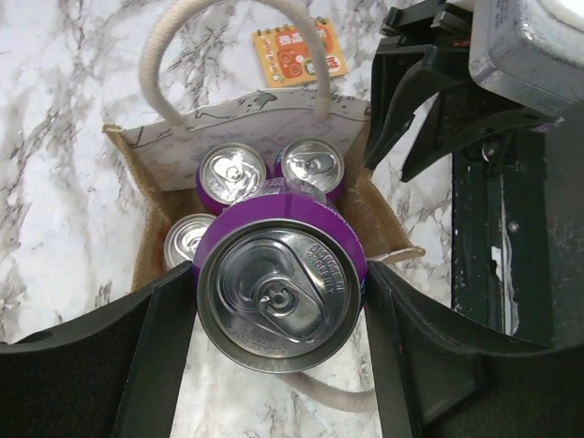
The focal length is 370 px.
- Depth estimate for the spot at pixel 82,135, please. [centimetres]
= 41.6
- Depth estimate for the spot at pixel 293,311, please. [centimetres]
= 11.8
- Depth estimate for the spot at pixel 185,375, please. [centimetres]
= 36.9
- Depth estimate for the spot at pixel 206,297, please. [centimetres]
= 11.9
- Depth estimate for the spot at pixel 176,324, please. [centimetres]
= 11.7
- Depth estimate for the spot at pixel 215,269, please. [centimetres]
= 11.9
